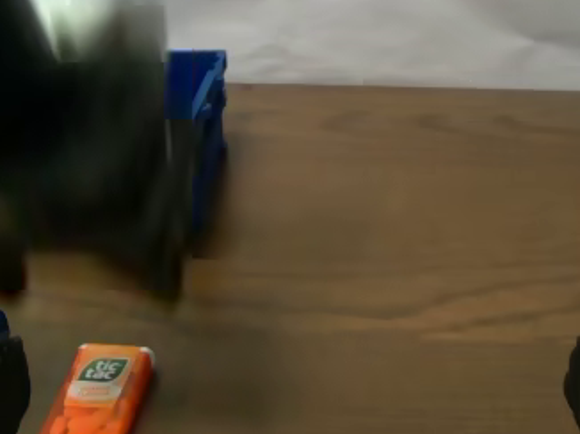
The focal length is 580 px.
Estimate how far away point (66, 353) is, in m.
0.31
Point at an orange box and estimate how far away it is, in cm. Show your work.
Pixel: (98, 404)
Opposite edges: (58, 398), (133, 426)
Apparent size = sqrt((133 - 58)**2 + (426 - 398)**2) = 80 px
True size ~ 3.8 cm
Depth = focal length * true size / apparent size = 580 * 3.8 / 80 = 27.6 cm
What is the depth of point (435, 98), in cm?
58.6
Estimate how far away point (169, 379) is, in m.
0.29
